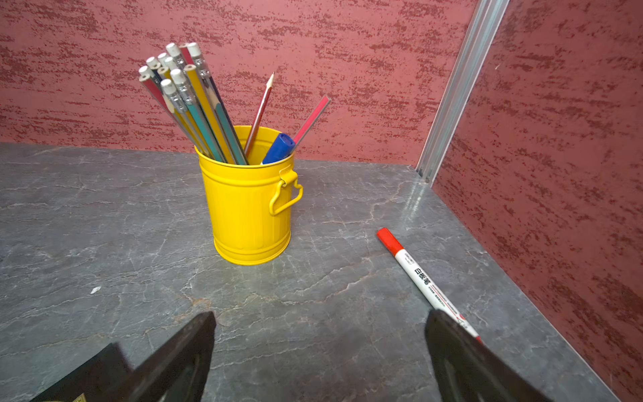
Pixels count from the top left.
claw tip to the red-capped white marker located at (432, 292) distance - 7.2 inches.
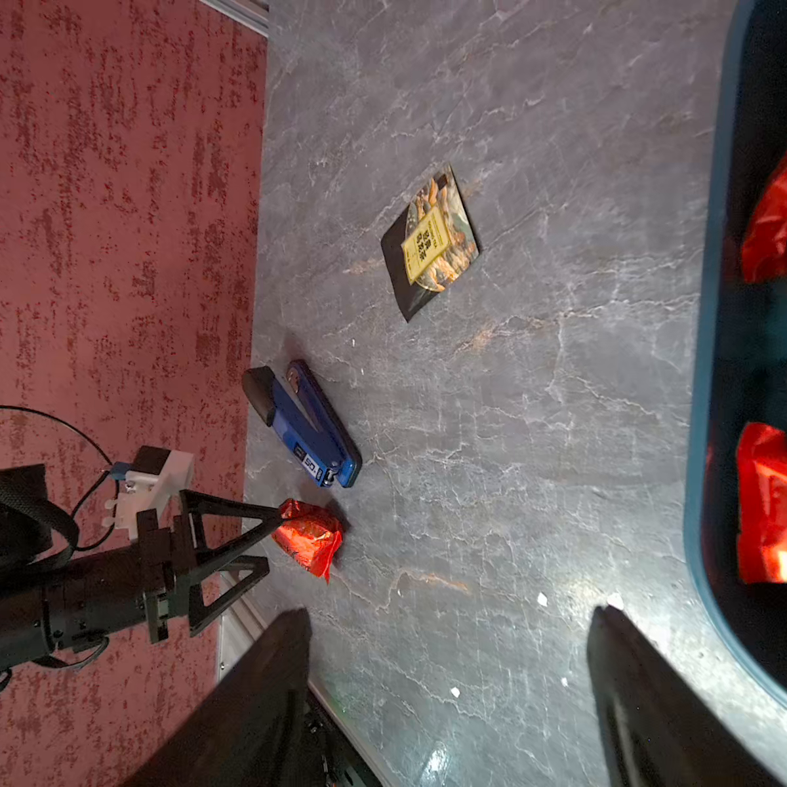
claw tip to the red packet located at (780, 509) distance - 5.2 inches.
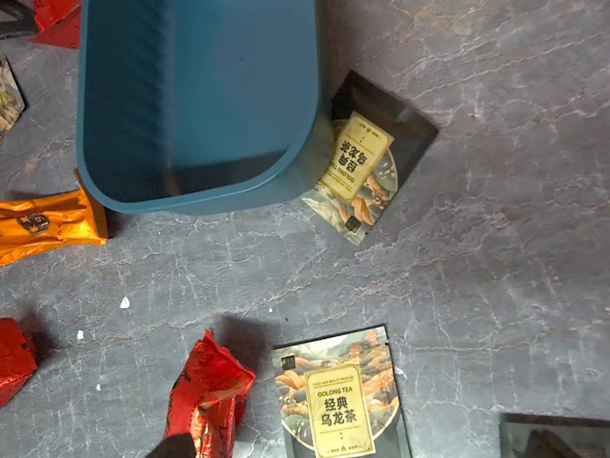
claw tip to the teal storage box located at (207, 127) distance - 10.3 inches.
